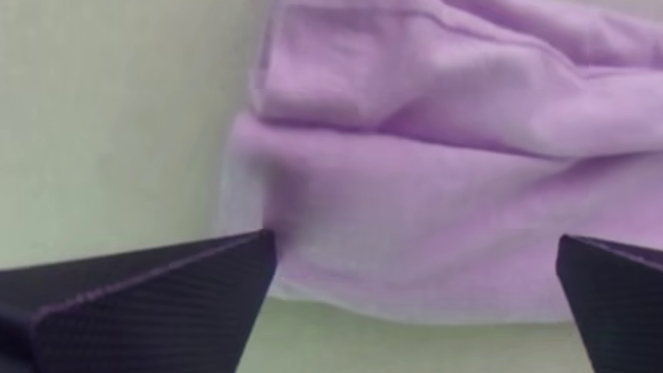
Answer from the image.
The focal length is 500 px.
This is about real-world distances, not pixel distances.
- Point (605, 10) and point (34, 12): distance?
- approx. 191mm
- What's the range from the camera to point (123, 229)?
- approx. 146mm
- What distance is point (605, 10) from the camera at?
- approx. 147mm
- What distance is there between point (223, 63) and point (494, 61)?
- approx. 76mm
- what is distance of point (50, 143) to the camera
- approx. 140mm
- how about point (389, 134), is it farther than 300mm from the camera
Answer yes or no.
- no
